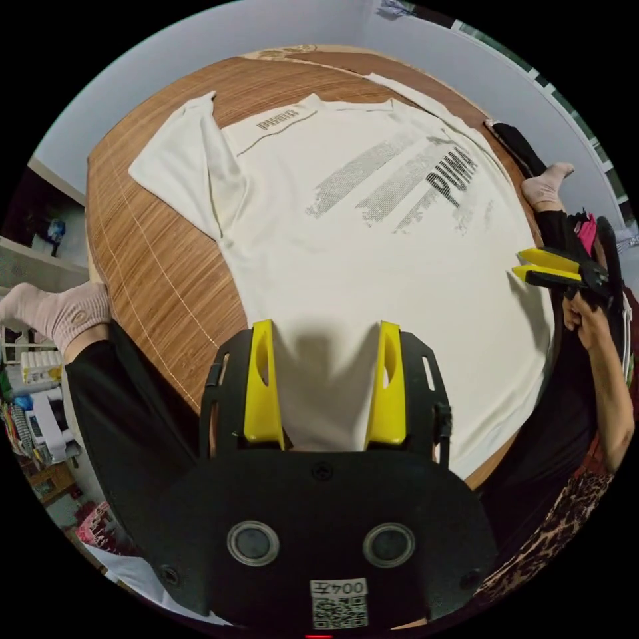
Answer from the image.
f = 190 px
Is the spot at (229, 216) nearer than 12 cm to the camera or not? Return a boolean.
False
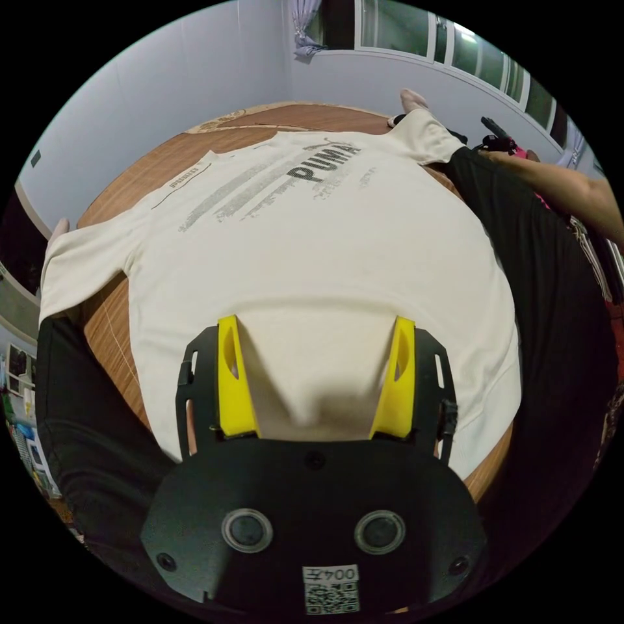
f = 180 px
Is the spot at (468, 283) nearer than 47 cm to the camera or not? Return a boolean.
True
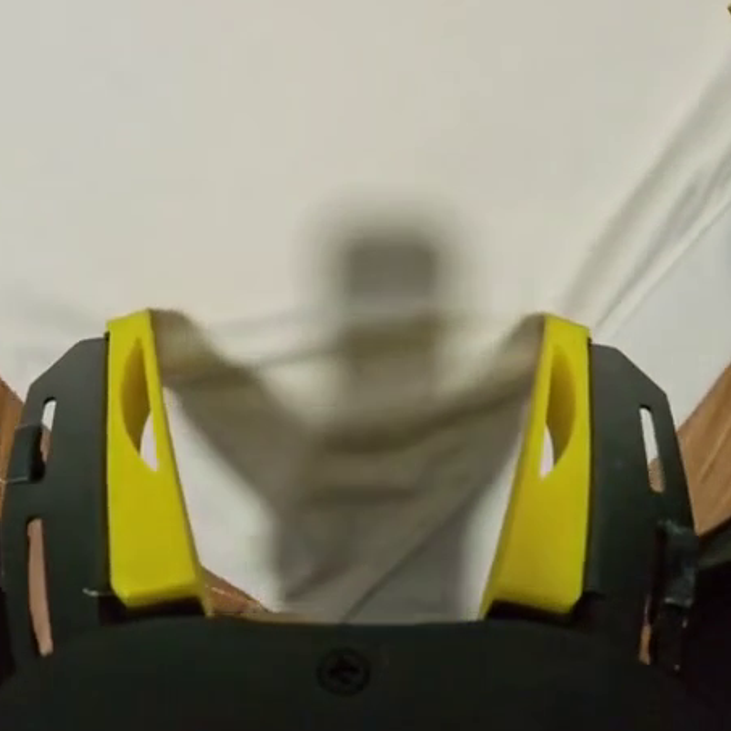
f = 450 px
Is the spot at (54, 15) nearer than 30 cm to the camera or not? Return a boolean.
True
